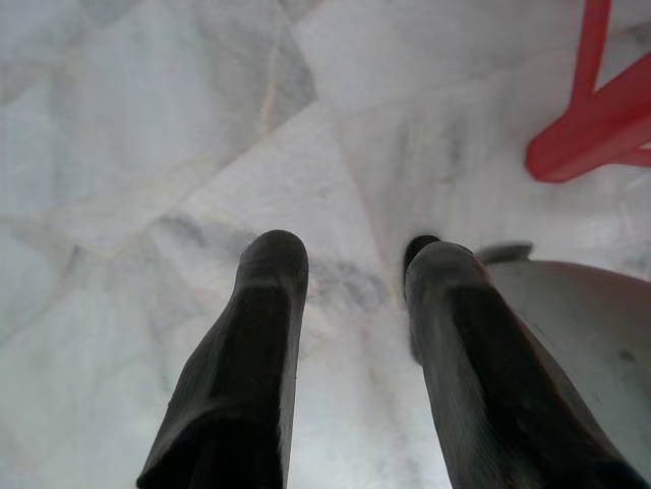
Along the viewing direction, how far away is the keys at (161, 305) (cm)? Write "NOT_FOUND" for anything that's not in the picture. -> NOT_FOUND
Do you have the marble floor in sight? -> yes
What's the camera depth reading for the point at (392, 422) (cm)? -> Estimated at 62.7 cm.
